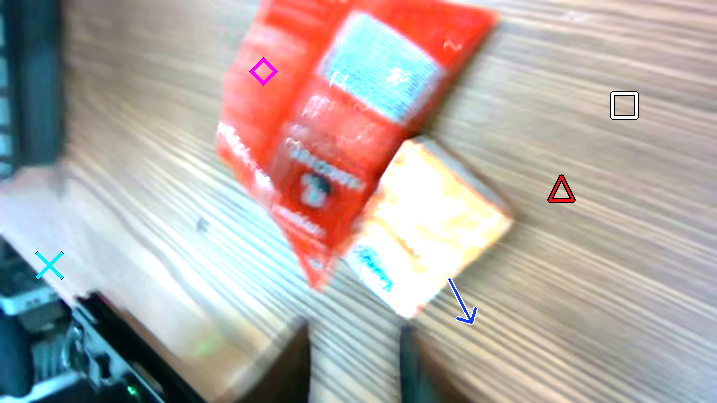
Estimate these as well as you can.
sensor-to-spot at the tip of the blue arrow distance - 18.8 cm
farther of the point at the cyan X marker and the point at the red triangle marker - the point at the cyan X marker
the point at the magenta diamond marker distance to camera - 16.6 cm
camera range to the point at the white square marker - 14.2 cm
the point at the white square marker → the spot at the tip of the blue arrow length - 12.0 cm
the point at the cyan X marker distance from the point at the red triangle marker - 58.7 cm
